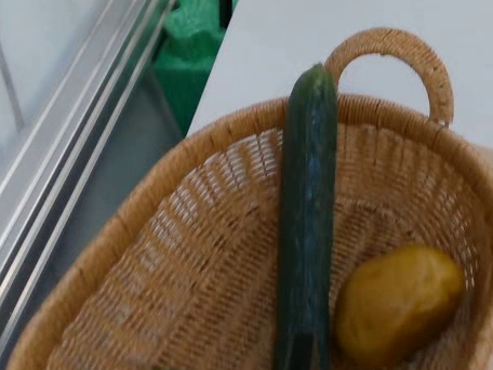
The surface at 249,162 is 0.051 m above the work surface.
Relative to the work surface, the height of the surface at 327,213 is 0.076 m.
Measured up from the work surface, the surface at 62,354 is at 0.052 m.
